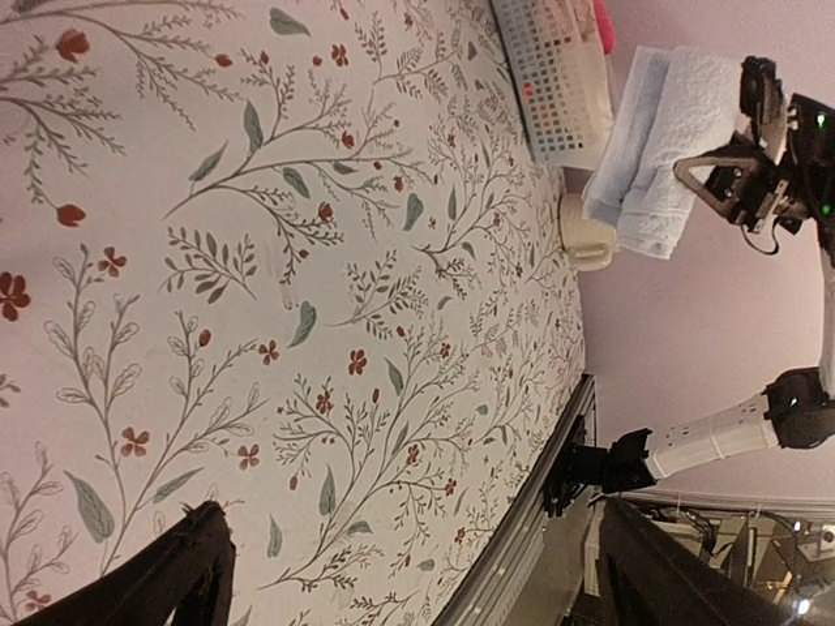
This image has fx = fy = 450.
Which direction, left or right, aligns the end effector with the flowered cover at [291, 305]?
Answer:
Left.
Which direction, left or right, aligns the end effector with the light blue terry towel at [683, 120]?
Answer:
Right.
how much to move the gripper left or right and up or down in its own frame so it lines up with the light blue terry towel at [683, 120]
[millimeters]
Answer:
Right by 212 millimeters / up by 97 millimeters.
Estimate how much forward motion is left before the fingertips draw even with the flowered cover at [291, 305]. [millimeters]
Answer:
147 millimeters.
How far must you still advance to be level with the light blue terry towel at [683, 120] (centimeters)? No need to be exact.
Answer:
26 centimeters.
